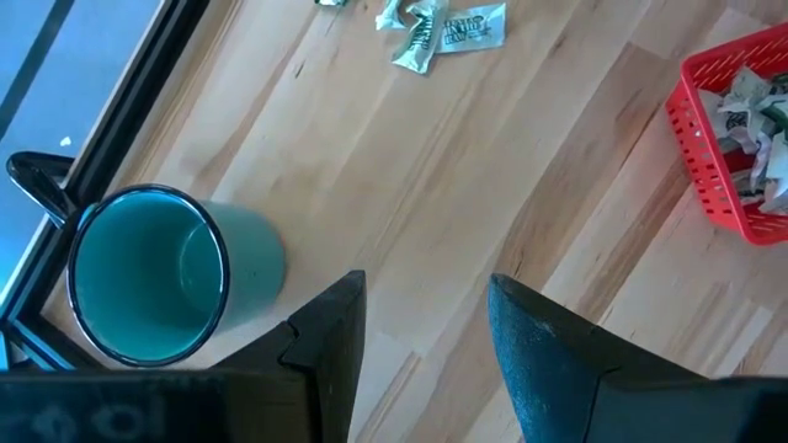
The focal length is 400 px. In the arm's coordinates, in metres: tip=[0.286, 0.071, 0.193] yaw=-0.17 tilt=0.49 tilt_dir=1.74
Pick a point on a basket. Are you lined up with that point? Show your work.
Basket: at (759, 51)
Going straight down, the gripper lands at: (456, 277)
Gap right in the picture ~ 0.182 m
Gap up in the picture ~ 0.134 m
Picture right, in the arm's axes = (cos(yaw), sin(yaw)) = (cos(-0.17), sin(-0.17)) = (0.986, -0.169)
Picture up, in the arm's axes = (-sin(yaw), cos(yaw)) = (0.169, 0.986)
Move = gap right * picture right + gap up * picture up = 0.182 * (0.986, -0.169) + 0.134 * (0.169, 0.986) = (0.202, 0.101) m
Target = tip + move = (0.286, 0.071) + (0.202, 0.101) = (0.488, 0.172) m
Length of the move = sqrt(0.202**2 + 0.101**2) = 0.226 m
Lined up (within 0.02 m)? 0.226 >= 0.02, so no
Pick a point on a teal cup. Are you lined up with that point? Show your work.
Teal cup: at (176, 270)
Going straight down, the gripper lands at: (456, 277)
Gap right in the picture ~ -0.226 m
Gap up in the picture ~ 0.006 m
Picture right, in the arm's axes = (cos(yaw), sin(yaw)) = (cos(-0.17), sin(-0.17)) = (0.986, -0.169)
Picture up, in the arm's axes = (-sin(yaw), cos(yaw)) = (0.169, 0.986)
Move = gap right * picture right + gap up * picture up = -0.226 * (0.986, -0.169) + 0.006 * (0.169, 0.986) = (-0.222, 0.044) m
Target = tip + move = (0.286, 0.071) + (-0.222, 0.044) = (0.064, 0.115) m
Length of the move = sqrt((-0.222)**2 + 0.044**2) = 0.226 m
Lined up (within 0.02 m)? 0.226 >= 0.02, so no
